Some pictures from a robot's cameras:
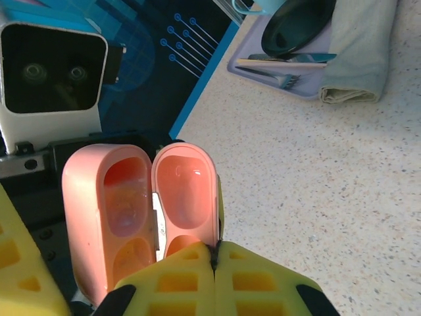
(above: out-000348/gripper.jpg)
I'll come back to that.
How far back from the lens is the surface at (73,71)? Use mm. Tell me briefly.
I'd estimate 119 mm.
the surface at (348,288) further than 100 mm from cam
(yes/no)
Yes
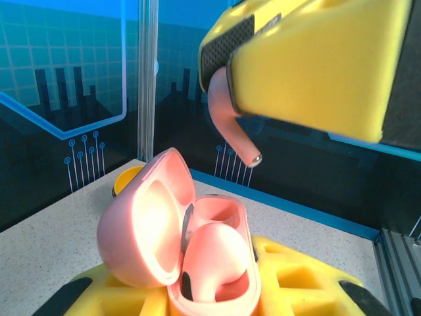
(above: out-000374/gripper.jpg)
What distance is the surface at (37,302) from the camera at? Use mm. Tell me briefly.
Looks like 383 mm.
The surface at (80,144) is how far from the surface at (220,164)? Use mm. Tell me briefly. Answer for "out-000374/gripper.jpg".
Close to 389 mm.
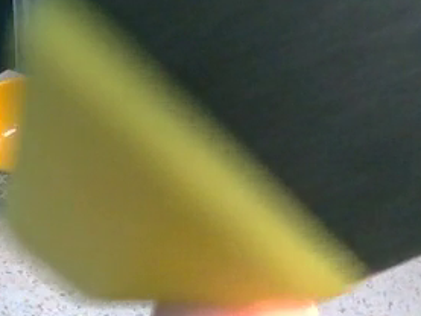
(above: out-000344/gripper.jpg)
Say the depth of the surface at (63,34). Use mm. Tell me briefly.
44 mm from the camera.
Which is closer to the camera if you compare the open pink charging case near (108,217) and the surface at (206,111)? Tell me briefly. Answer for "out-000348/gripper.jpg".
The open pink charging case near (108,217) is closest.
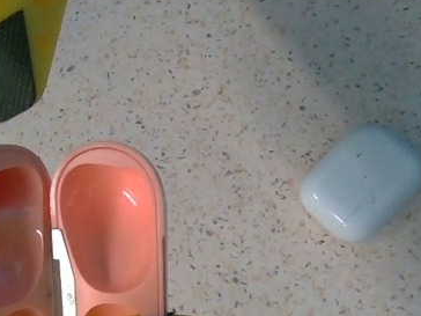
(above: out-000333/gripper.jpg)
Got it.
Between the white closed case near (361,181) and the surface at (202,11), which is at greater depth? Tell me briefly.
The surface at (202,11), by depth.
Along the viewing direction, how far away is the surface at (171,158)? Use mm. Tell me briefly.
Roughly 269 mm from the viewpoint.
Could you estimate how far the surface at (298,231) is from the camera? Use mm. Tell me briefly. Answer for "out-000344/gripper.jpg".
Approximately 47 mm.
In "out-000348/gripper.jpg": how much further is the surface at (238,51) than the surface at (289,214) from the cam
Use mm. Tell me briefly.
259 mm more distance.
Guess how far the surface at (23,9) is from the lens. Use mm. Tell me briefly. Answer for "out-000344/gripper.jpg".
752 mm or so.
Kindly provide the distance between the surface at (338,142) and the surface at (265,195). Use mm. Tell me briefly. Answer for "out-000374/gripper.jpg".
245 mm
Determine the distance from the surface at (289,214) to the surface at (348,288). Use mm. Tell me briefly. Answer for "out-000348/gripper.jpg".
Roughly 109 mm.
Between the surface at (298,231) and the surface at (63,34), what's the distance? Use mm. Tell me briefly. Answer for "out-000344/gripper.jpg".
The distance is about 23 mm.
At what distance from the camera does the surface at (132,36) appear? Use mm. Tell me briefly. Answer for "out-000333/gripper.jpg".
294 mm, roughly.
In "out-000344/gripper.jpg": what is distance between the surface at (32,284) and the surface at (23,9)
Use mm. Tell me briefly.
The distance is about 425 mm.
